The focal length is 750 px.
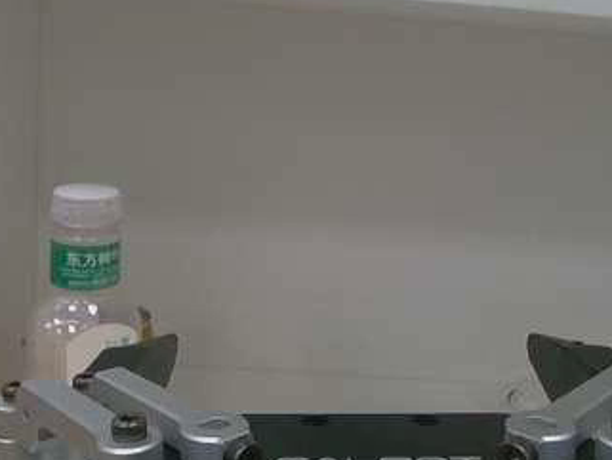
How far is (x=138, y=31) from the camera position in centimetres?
62.2

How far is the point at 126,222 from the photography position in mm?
663

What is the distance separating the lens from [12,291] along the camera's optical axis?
61.8cm

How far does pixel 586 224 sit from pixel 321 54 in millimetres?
283

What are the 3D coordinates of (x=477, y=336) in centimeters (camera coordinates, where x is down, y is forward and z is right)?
(9.8, 70.0, 15.8)

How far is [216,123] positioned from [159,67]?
0.219 feet

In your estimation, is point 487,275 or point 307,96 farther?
point 487,275

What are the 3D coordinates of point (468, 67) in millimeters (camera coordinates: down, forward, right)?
(-140, 637, 139)

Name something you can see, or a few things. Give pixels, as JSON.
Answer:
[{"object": "clear green-labelled bottle", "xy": [86, 283]}]

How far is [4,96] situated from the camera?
0.56 m

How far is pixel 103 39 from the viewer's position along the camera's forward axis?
0.62 m

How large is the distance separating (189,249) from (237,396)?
133 millimetres

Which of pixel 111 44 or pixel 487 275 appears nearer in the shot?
pixel 111 44

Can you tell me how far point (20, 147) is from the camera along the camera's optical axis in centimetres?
60.5

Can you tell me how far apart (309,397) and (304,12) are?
328 mm

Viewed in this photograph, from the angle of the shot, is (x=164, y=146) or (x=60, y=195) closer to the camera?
(x=60, y=195)

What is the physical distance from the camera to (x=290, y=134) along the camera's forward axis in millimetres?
649

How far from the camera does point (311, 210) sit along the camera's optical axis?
0.67m
